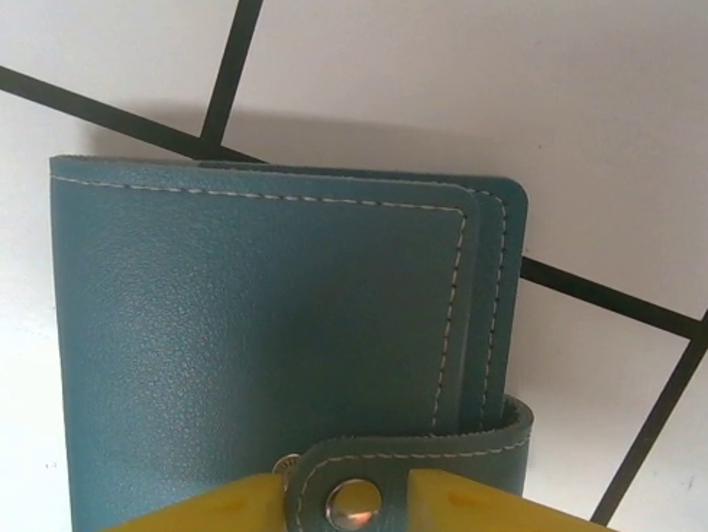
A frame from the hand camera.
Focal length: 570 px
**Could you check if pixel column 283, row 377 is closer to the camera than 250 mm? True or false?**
True

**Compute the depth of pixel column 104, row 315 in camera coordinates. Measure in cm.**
10.0

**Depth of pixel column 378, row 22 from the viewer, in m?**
0.099

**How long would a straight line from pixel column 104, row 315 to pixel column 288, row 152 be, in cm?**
4.4

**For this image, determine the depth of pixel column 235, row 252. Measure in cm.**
9.8

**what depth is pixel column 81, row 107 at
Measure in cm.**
10.2

